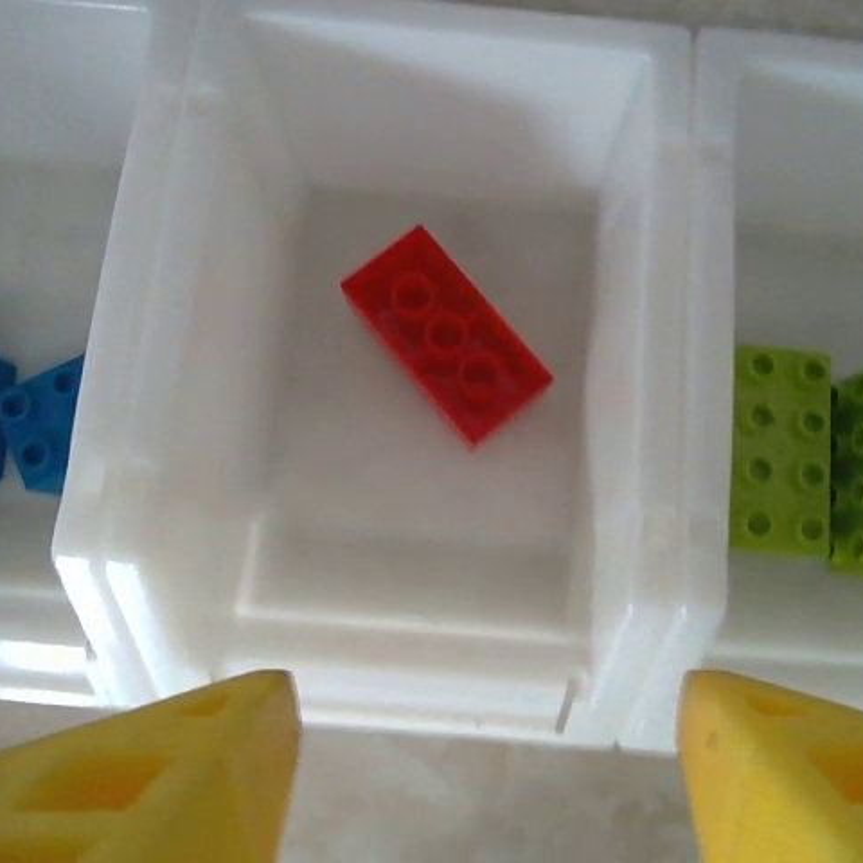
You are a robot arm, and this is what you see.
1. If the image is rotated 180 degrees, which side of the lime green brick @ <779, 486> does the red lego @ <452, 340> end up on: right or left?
Right
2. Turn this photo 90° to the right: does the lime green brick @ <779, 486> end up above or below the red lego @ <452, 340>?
Below
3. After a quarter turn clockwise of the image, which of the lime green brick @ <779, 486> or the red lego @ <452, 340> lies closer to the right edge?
The red lego
